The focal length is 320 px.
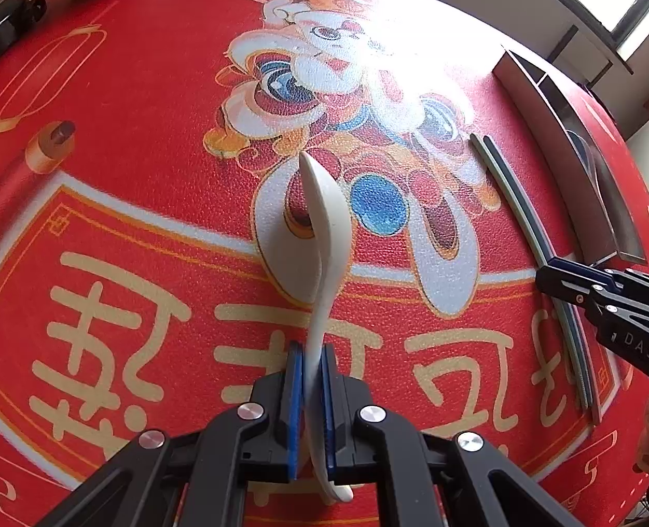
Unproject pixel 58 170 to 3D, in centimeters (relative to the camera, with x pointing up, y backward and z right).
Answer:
(5.4, -12.9, -15.0)

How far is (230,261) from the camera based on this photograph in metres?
0.137

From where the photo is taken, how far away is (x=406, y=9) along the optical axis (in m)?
0.330

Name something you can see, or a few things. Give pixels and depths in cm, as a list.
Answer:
- white spoon [321, 235]: 12.4 cm
- steel tray [543, 116]: 24.1 cm

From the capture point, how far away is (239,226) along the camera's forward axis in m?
0.144

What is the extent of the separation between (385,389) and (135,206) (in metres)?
0.145

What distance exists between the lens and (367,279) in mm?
150

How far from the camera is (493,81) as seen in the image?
0.293 m

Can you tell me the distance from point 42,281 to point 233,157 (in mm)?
118

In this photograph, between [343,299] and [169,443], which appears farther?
[343,299]

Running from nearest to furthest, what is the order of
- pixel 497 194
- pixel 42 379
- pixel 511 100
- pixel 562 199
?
1. pixel 42 379
2. pixel 497 194
3. pixel 562 199
4. pixel 511 100

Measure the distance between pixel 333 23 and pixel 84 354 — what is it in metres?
0.334

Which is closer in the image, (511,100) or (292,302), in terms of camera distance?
(292,302)

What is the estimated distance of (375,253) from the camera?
157mm

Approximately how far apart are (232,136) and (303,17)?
19.1 cm

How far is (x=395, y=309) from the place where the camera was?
0.484 ft

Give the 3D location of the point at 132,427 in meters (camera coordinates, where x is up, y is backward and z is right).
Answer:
(-0.066, -0.099, -0.076)

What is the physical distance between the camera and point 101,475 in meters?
0.047
